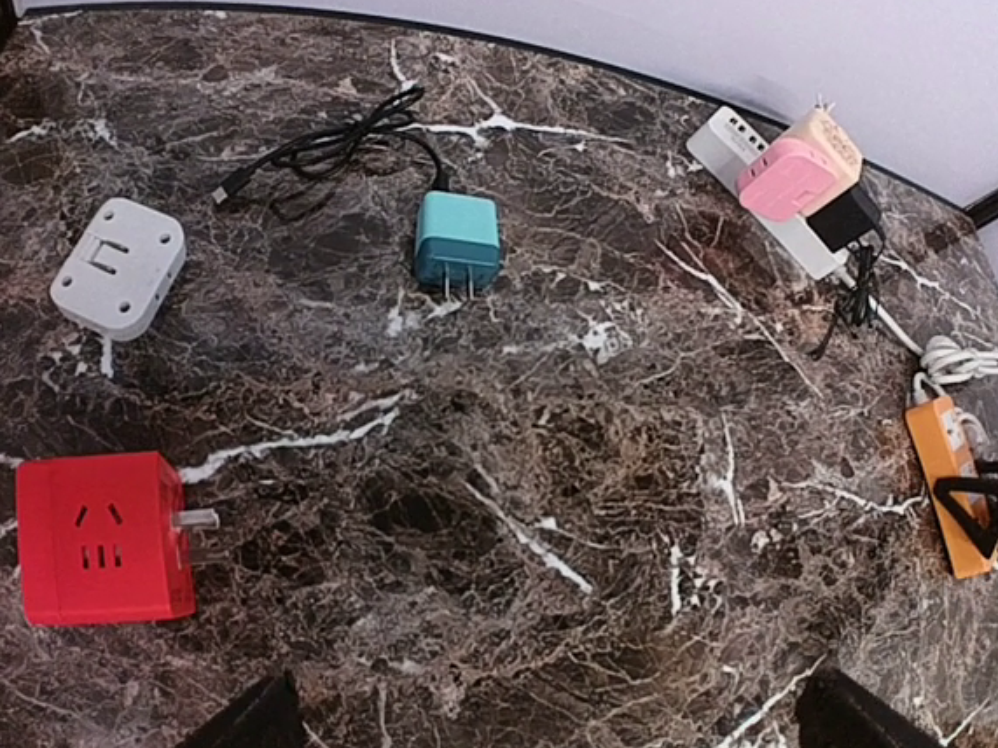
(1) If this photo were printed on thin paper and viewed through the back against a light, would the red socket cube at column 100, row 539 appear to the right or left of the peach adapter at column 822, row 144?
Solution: right
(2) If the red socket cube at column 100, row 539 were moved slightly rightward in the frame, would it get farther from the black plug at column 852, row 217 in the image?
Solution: no
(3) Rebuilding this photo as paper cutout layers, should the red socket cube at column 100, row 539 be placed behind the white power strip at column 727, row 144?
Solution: no
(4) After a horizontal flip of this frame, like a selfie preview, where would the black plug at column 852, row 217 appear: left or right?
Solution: left
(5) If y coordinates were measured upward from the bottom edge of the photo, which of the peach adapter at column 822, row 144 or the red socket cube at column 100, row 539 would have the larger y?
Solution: the peach adapter
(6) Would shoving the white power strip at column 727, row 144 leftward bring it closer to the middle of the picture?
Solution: yes
